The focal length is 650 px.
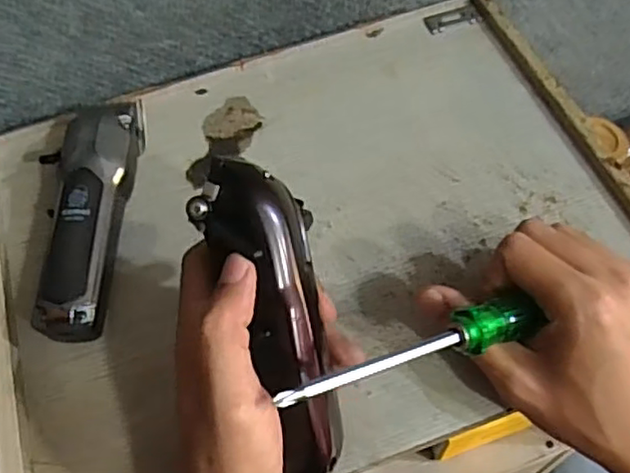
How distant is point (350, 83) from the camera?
47.2 cm

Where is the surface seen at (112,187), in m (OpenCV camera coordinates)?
(-0.123, -0.030, 0.393)

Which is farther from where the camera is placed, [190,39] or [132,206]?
[190,39]

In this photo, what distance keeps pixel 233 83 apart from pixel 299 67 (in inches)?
1.99

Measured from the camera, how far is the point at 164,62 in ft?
1.667

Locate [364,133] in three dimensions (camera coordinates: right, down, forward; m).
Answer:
(0.034, -0.071, 0.449)

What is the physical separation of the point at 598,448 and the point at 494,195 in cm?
16.6

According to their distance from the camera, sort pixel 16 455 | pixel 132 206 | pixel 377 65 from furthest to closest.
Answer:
pixel 377 65 → pixel 132 206 → pixel 16 455

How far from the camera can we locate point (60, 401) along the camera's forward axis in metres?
0.372

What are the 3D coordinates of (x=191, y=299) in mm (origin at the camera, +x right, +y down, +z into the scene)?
(-60, 31, 316)

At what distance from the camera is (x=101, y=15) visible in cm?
45.7

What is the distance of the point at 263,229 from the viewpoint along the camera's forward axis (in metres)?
0.299

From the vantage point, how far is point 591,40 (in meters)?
0.677

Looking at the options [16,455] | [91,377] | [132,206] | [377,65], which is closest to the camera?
[16,455]

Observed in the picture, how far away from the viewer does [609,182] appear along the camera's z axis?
0.408m

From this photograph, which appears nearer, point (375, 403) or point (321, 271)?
point (375, 403)

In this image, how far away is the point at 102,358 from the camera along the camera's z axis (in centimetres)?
38.5

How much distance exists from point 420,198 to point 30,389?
0.264 meters

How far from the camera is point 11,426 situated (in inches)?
13.78

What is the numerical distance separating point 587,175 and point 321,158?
17.4cm

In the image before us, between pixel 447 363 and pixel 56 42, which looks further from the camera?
pixel 56 42

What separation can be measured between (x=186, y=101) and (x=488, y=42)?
0.228m

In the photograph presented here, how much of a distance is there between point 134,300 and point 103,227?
49mm
